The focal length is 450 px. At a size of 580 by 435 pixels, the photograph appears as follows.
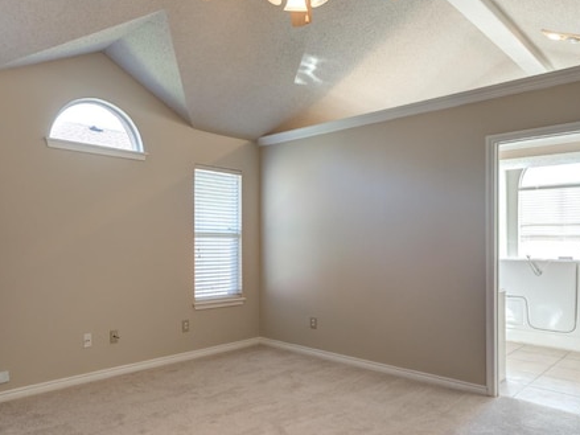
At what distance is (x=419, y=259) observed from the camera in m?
4.22

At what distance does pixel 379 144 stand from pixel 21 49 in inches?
125

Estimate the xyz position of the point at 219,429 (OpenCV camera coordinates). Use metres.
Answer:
(-0.48, 1.44, 2.93)

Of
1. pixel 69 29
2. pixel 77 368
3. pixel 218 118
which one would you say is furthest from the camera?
pixel 218 118

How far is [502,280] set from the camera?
236 inches

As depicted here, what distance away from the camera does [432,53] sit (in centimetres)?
476

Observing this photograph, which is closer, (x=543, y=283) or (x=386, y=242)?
(x=386, y=242)

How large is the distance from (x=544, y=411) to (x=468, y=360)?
0.65 metres

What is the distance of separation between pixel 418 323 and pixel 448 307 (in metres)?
0.33

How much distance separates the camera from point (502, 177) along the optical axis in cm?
655

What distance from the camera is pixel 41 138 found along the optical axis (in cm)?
367

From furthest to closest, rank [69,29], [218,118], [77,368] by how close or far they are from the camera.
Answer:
[218,118]
[77,368]
[69,29]

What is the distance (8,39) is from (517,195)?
622 centimetres

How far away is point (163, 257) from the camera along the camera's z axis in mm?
4535

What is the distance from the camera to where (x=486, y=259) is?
3.83m

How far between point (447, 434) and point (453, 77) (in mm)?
3839

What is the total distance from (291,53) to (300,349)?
3160mm

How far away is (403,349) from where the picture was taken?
4.28m

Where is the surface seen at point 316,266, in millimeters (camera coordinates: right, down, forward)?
(288, 554, 5015)

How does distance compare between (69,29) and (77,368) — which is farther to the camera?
(77,368)

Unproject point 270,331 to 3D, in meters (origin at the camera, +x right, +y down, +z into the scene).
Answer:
(-0.25, 1.41, 5.44)

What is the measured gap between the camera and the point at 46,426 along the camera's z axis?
289cm

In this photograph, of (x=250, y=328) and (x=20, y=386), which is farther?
(x=250, y=328)
